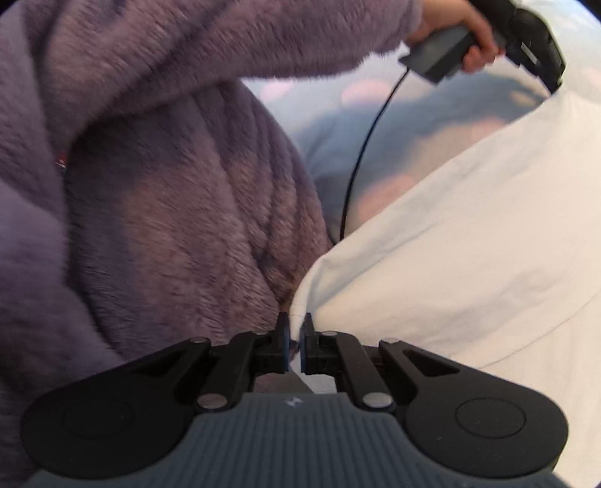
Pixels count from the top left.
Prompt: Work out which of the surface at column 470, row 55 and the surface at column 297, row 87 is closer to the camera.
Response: surface at column 470, row 55

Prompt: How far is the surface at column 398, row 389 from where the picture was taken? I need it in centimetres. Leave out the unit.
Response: 6.7

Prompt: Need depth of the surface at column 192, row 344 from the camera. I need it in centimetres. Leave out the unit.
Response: 8.3

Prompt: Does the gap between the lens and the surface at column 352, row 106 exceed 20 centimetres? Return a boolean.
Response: True

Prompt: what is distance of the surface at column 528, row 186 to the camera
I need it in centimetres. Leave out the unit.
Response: 15.7

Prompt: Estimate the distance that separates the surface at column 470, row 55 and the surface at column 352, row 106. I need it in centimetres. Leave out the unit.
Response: 16.3

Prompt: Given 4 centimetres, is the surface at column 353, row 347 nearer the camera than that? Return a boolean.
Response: False

